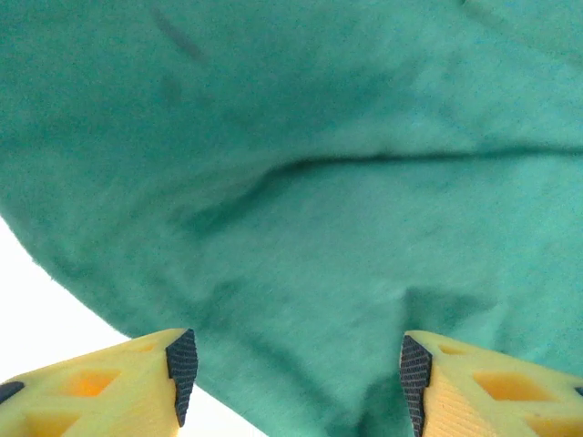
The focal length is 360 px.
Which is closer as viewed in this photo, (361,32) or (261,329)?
(261,329)

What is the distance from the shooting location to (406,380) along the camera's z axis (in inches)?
3.54

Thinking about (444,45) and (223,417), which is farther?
(444,45)

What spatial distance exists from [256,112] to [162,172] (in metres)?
0.06

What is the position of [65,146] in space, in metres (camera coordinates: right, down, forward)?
(-0.096, -0.031, 0.149)

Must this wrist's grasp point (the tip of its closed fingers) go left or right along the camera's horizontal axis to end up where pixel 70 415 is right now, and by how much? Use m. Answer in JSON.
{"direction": "left", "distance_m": 0.037}

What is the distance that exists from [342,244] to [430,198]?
69 mm

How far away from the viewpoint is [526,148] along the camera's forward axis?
0.26m

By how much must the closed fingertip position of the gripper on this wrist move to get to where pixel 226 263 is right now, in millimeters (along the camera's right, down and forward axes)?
(-33, -12, 81)

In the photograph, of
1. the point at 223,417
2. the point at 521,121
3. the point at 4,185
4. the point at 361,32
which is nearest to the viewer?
the point at 4,185

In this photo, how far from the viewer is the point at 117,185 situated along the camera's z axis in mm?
156

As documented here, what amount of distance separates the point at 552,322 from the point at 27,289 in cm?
33.0

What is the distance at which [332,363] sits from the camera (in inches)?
7.63

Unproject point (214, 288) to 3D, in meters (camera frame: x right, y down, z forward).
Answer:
(-0.037, 0.034, 0.171)

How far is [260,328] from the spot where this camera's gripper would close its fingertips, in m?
0.09

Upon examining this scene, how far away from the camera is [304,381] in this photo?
0.19 m

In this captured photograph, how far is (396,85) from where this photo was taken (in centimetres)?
21.6

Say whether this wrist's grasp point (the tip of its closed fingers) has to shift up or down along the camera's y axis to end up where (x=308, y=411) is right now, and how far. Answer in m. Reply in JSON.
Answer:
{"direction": "down", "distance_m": 0.069}

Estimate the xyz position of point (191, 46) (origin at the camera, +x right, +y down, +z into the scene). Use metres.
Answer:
(-0.048, -0.083, 0.171)

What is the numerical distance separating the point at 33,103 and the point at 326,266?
0.505ft

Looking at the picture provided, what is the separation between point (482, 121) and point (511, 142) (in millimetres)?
31

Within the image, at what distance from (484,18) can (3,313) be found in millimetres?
324

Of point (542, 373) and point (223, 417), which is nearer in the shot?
point (542, 373)

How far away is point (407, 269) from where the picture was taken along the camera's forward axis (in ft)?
0.70

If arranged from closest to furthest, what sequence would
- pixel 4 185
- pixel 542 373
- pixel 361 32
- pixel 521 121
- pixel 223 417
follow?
1. pixel 542 373
2. pixel 4 185
3. pixel 223 417
4. pixel 361 32
5. pixel 521 121

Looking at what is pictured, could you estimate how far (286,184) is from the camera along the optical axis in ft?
0.61

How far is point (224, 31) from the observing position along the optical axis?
6.95 inches
